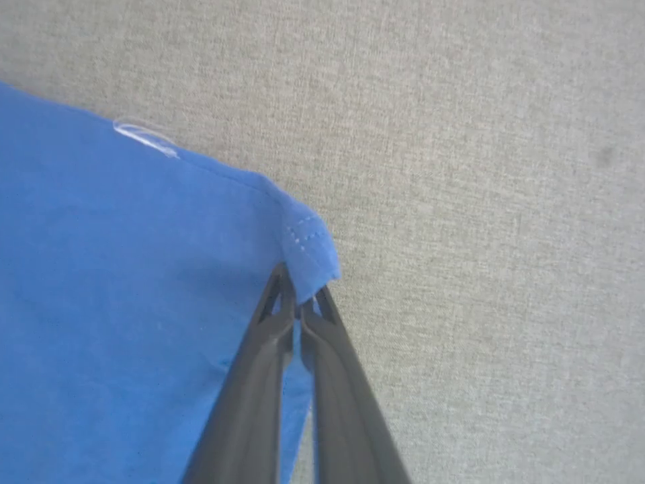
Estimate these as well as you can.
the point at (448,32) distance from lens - 15.9 centimetres
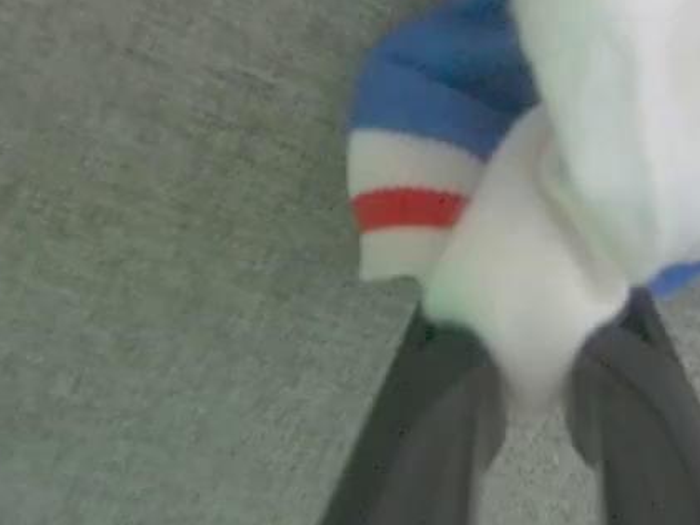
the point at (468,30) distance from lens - 9.5 centimetres
